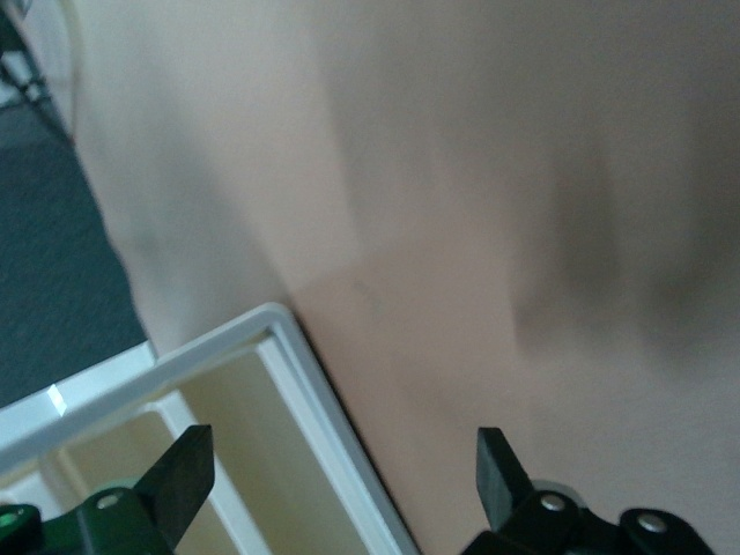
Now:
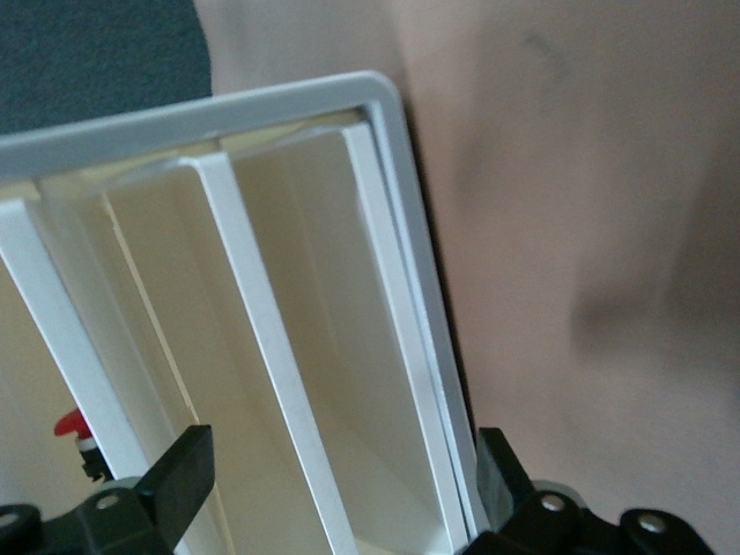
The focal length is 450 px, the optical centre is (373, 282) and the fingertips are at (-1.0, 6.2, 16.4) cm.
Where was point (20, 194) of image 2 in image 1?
[37, 467]
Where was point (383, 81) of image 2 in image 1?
[277, 309]
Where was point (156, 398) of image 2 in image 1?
out of view
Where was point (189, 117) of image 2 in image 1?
[146, 378]
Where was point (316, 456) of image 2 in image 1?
out of view
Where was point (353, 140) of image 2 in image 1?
[265, 351]
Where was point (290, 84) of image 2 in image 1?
[214, 332]
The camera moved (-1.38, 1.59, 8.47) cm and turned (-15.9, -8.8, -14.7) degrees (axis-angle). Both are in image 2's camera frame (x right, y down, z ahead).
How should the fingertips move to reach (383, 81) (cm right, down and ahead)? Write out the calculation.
In image 1: (277, 309)
Lens distortion: small
With the camera's turn undone = (277, 309) rotated by (15.9, 8.8, 14.7) degrees = (358, 168)
Shift in y = 168 − 81 = 87 px
Pixels from centre = 168 − 282 = -114 px
Depth = (focal length × move down − pixels from centre × move ahead) / shift = (450 × 1.59 − (-114) × 8.47) / 87 = (715.5 − (-965.58)) / 87 = 1681.08 / 87 = 19.3 cm
Right of the camera = (x − centre x) × depth / focal length = (383 − 373) × 19.3 / 450 = 0.4 cm
Down from the camera = (y − centre y) × depth / focal length = (81 − 282) × 19.3 / 450 = -8.6 cm
Offset = (right, down, depth) − fingertips = (0.4, -8.6, 19.3) − (-1.0, 6.2, 16.4) = (1.4, -14.8, 2.9) cm
Would the fingertips close on that exact spot? no
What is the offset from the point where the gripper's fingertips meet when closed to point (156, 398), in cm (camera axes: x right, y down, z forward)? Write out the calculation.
In image 1: out of view, so can't triangulate
Depth ≈ 21.2 cm
Right of the camera = (x − centre x) × depth / focal length = (156 − 373) × 21.2 / 450 = -10.2 cm
Down from the camera = (y − centre y) × depth / focal length = (398 − 282) × 21.2 / 450 = 5.5 cm
Offset = (right, down, depth) − fingertips = (-10.2, 5.5, 21.2) − (-1.0, 6.2, 16.4) = (-9.2, -0.7, 4.8) cm
Would the fingertips close on that exact spot? no
